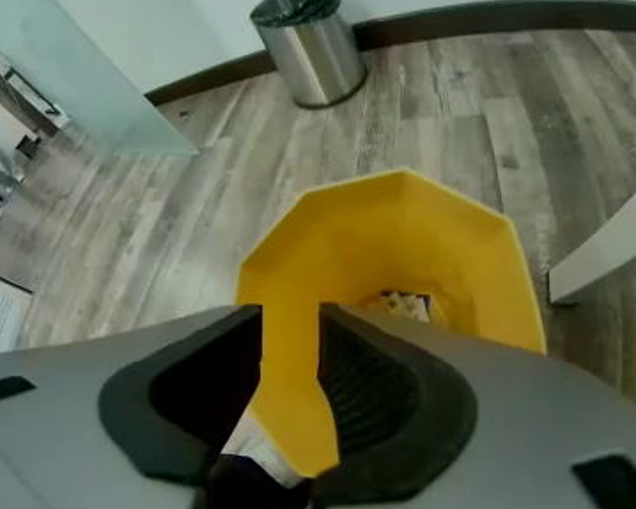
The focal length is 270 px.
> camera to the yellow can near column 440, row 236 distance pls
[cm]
About 24.8 centimetres from the camera.
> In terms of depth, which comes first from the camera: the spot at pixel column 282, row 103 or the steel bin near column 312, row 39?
The steel bin near column 312, row 39.
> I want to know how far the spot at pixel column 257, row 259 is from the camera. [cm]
It's about 24.8 centimetres away.
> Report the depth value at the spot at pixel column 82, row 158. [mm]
Its depth is about 1273 millimetres.
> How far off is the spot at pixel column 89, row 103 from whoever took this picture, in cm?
Approximately 69.4 centimetres.
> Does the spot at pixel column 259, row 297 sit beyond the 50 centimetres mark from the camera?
Nope.
